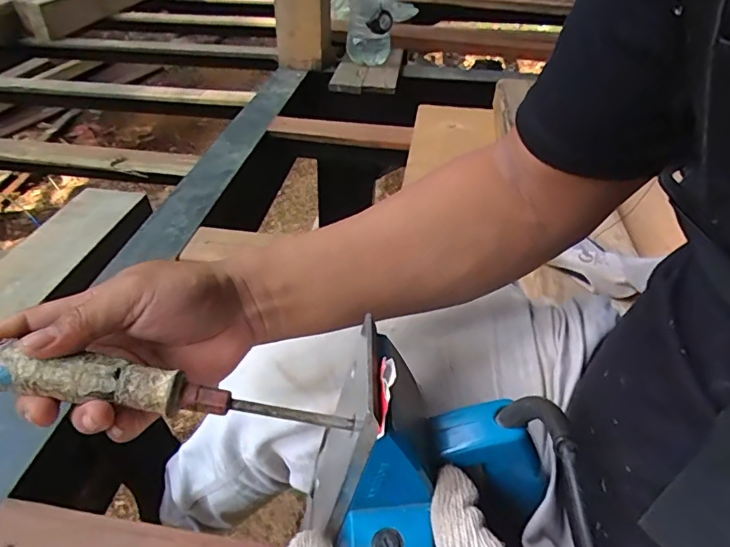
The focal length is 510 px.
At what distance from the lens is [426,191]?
365 millimetres

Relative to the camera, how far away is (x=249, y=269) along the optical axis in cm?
31.4

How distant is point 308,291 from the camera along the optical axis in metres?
0.32

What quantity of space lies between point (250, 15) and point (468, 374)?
106.90 inches

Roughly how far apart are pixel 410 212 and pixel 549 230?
0.10m

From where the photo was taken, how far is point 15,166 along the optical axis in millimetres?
1434

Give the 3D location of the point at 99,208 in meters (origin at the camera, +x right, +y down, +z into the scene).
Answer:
(-0.547, -0.135, 1.016)

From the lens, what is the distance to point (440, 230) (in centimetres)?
34.1

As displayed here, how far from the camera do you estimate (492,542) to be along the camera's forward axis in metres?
0.25

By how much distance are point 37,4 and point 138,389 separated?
9.036ft

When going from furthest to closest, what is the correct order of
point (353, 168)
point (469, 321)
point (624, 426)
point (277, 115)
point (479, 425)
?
point (353, 168), point (277, 115), point (469, 321), point (479, 425), point (624, 426)

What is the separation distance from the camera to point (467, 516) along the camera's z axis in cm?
26.2

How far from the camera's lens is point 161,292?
0.893 ft

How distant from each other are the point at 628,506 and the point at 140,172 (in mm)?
1392

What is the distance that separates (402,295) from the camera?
0.34 metres

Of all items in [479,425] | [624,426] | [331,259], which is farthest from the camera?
[331,259]

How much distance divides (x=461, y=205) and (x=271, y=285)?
0.14 m

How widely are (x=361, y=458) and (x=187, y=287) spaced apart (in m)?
0.13

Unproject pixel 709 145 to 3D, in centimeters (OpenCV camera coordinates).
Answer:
(13.5, -5.1, 20.6)

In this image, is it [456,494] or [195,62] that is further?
[195,62]

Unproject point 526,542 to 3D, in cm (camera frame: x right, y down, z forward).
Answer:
(9.3, 15.6, 29.9)

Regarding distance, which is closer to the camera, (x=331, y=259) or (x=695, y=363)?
(x=695, y=363)

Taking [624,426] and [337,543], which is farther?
[337,543]
